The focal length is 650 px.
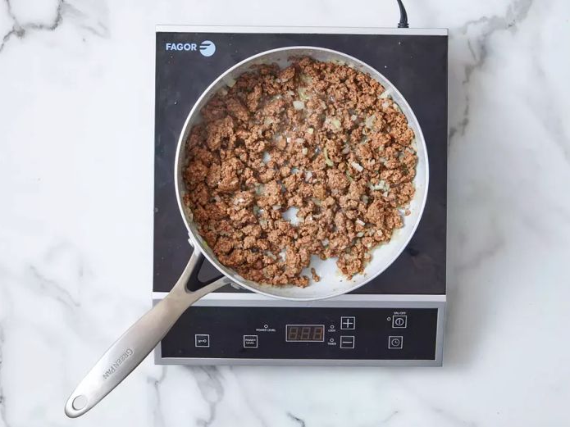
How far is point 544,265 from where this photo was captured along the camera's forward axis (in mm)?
1059

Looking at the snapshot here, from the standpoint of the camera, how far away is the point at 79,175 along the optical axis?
1038 millimetres

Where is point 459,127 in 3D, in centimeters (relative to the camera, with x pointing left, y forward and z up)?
(-28, 104, 14)

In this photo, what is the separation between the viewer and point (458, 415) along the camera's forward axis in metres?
1.07

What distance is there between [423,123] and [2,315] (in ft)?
2.40

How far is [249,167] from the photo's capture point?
3.00 ft

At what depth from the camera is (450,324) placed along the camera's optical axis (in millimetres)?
1063

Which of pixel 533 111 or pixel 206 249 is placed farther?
pixel 533 111

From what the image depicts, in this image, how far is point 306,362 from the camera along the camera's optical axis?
100 cm

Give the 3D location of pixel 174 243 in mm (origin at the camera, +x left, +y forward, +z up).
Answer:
(164, 964, -45)

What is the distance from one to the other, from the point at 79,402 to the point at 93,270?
0.27 metres

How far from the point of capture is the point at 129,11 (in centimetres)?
104

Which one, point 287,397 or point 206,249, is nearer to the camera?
point 206,249

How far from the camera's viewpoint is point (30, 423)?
1.06m

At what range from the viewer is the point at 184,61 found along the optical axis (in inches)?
37.3

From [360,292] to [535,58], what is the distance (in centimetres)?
47

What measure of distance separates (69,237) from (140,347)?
1.02 feet

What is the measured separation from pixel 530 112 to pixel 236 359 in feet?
2.00

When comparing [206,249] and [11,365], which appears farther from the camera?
[11,365]

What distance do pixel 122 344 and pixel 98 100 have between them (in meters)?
0.42

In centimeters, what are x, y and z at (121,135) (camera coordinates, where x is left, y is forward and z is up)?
(26, 104, 12)
